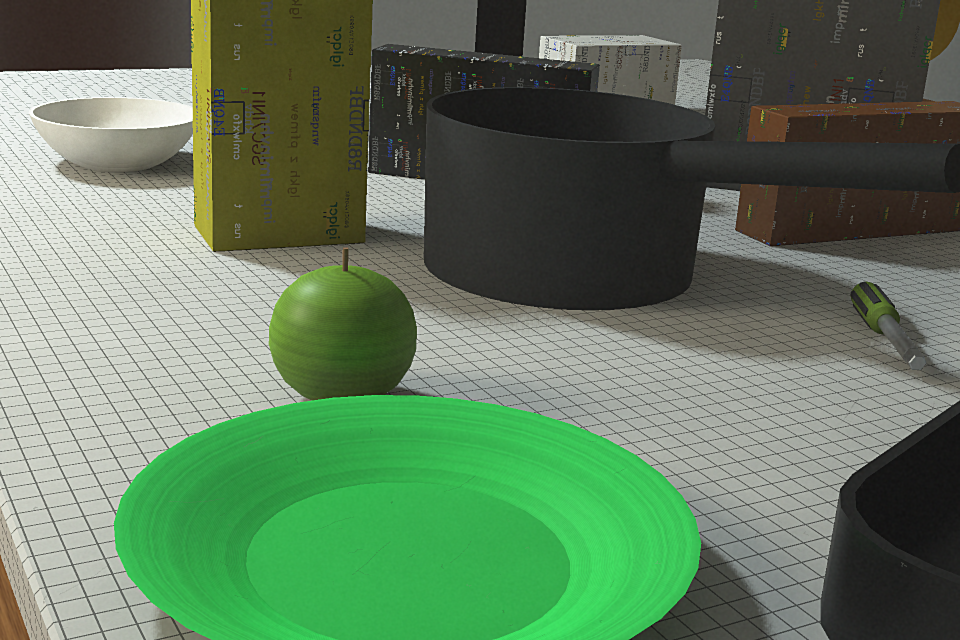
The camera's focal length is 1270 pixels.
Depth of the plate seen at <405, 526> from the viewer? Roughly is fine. 18 inches.
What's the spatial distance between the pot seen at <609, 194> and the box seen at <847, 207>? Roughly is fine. 10 inches.
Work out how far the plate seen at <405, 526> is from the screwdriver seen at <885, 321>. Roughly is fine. 13 inches.
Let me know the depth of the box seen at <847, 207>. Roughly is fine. 34 inches.
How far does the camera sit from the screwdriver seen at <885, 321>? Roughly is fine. 27 inches.
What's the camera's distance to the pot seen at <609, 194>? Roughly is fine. 27 inches.
